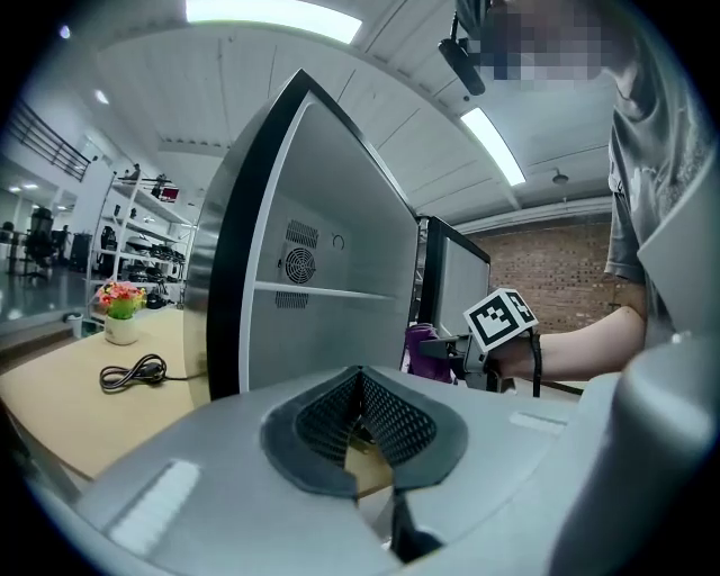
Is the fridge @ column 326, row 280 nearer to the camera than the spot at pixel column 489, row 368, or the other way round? Closer: the spot at pixel column 489, row 368
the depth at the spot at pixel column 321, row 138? Roughly 0.171 metres from the viewpoint.
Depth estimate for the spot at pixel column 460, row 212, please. About 2.942 metres from the camera.
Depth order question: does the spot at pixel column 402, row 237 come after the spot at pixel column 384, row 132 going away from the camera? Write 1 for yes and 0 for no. 0
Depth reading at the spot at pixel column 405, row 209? 0.344 metres.
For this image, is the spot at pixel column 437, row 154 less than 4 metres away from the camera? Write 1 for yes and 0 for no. 1
